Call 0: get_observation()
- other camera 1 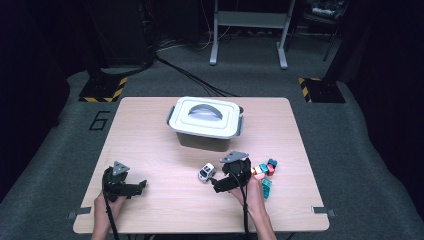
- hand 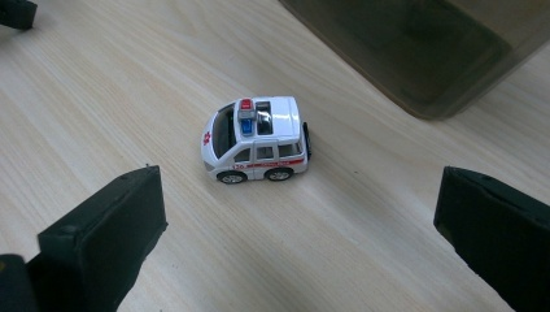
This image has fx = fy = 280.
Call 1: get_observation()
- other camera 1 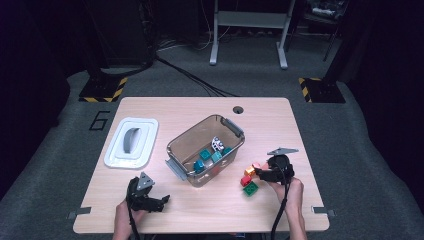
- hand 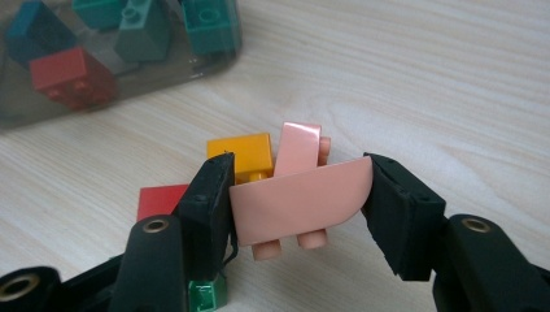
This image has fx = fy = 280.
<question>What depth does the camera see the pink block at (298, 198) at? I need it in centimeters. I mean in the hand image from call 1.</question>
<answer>It's 8.5 centimetres away.</answer>
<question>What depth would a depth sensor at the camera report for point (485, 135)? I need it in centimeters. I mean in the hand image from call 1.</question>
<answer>It's roughly 16.3 centimetres from the lens.</answer>
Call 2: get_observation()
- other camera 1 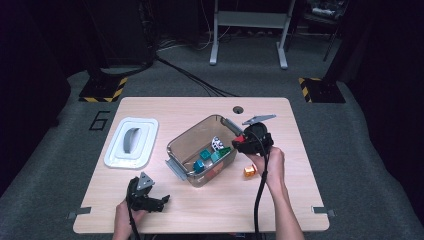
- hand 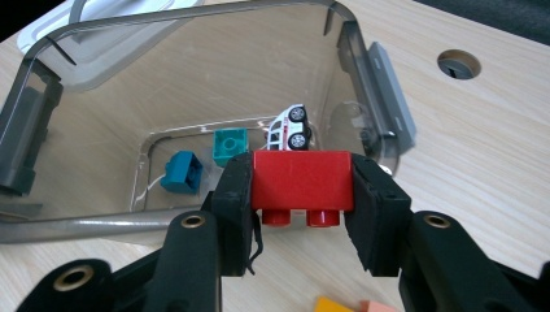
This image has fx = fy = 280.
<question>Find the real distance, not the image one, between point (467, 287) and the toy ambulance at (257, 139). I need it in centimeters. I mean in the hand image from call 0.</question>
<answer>~13.7 centimetres</answer>
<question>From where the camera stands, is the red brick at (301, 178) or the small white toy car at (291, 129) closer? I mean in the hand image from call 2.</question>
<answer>The red brick is nearer.</answer>
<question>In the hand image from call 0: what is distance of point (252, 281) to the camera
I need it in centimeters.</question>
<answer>Approximately 15.0 centimetres.</answer>
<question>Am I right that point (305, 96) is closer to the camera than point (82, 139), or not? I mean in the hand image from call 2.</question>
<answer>nope</answer>
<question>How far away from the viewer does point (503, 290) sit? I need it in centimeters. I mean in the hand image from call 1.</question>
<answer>Point (503, 290) sits about 4.9 centimetres away.</answer>
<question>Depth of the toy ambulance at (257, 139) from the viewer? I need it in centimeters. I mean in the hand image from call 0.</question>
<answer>Around 14.5 centimetres.</answer>
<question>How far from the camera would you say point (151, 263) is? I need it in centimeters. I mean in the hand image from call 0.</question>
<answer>15.3 centimetres from the camera.</answer>
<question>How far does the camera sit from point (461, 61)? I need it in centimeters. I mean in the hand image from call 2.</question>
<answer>Its depth is about 35.7 centimetres.</answer>
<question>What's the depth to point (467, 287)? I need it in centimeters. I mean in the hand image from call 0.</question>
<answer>Depth: 15.0 centimetres.</answer>
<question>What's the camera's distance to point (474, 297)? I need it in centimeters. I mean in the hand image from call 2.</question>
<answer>Around 4.6 centimetres.</answer>
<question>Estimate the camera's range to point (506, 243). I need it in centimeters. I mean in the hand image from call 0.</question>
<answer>Roughly 6.4 centimetres from the viewpoint.</answer>
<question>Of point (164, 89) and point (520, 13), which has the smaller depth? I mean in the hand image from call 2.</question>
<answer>point (164, 89)</answer>
